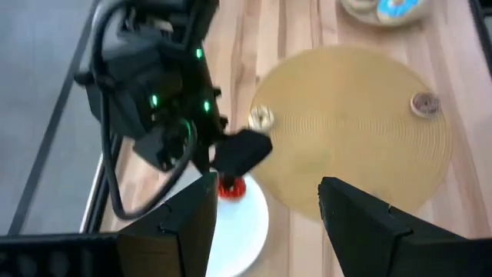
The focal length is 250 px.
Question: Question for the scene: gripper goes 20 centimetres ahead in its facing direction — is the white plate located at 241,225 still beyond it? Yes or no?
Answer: yes

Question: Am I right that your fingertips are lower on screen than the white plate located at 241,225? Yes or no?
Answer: no

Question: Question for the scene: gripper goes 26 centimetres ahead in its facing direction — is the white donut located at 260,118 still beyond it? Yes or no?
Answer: yes

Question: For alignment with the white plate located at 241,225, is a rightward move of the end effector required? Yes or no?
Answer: no

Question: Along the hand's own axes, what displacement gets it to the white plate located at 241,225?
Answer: left by 2.2 centimetres, down by 22.9 centimetres, forward by 25.8 centimetres

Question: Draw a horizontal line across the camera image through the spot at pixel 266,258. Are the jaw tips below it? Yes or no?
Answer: no

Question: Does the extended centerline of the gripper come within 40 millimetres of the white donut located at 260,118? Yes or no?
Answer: no

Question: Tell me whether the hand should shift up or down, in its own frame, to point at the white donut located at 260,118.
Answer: down

